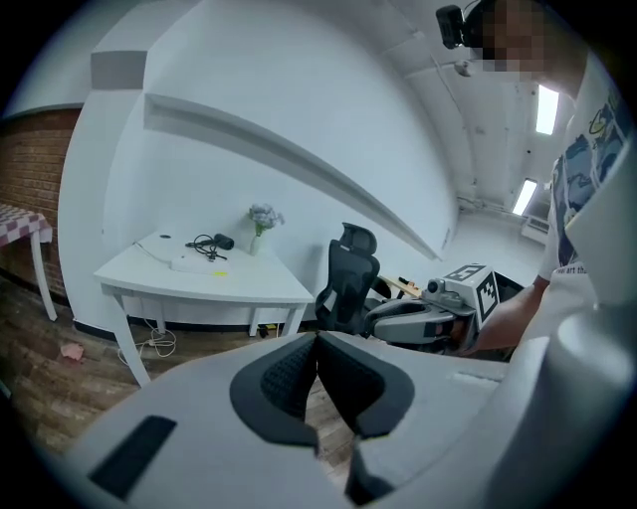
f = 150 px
does point (210, 201) sit closer to the lens than point (412, 218) does
[1] Yes
[2] No
1
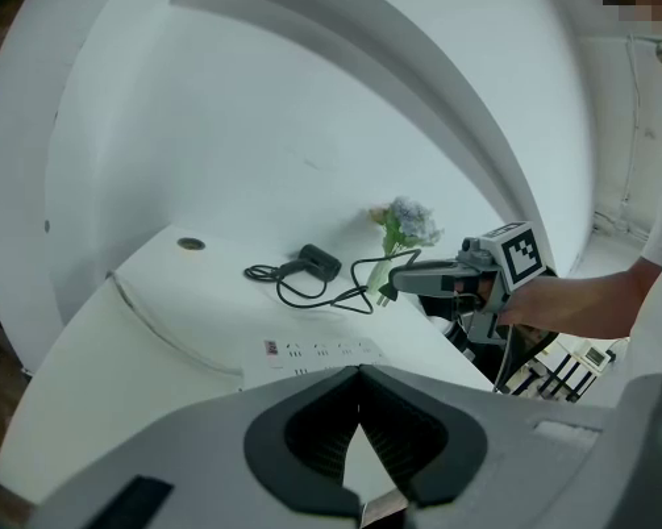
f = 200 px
does point (350, 269) sit closer to the lens than point (529, 262) does
[1] No
[2] Yes
1
